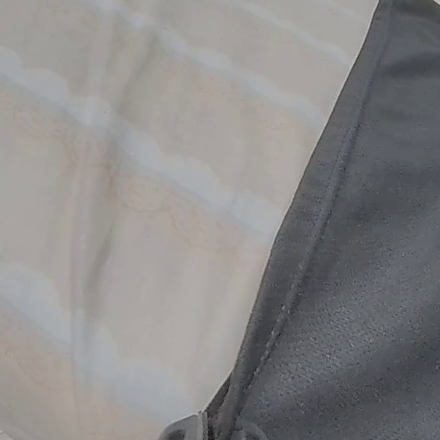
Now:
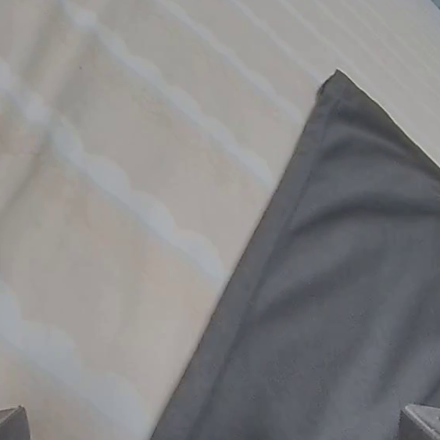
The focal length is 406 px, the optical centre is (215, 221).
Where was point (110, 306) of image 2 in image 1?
[234, 143]
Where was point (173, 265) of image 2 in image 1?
[281, 116]
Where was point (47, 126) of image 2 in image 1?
[152, 29]
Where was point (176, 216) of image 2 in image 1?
[275, 83]
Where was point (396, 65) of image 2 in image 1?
out of view
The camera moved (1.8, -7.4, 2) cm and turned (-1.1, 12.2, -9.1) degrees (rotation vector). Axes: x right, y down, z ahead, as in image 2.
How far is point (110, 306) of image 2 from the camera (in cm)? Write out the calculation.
In image 1: (234, 143)
Lens distortion: small
Corrected for the turn = (234, 143) rotated by (1.1, -12.2, 9.1) degrees = (160, 131)
Disparity in y = 131 - 306 = -175 px
Pixels from centre = 131 - 221 = -90 px
Depth = (focal length * move down - pixels from centre * move ahead) / disparity = (406 * (-7.4) - (-90) * 2) / (-175) = (-3004.4 - (-180)) / (-175) = -2824.4 / (-175) = 16.1 cm
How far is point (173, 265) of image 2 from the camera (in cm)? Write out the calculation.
In image 1: (281, 116)
Lens distortion: small
Corrected for the turn = (281, 116) rotated by (1.1, -12.2, 9.1) degrees = (211, 114)
Disparity in y = 114 - 265 = -151 px
Pixels from centre = 114 - 221 = -107 px
Depth = (focal length * move down - pixels from centre * move ahead) / disparity = (406 * (-7.4) - (-107) * 2) / (-151) = (-3004.4 - (-214)) / (-151) = -2790.4 / (-151) = 18.5 cm
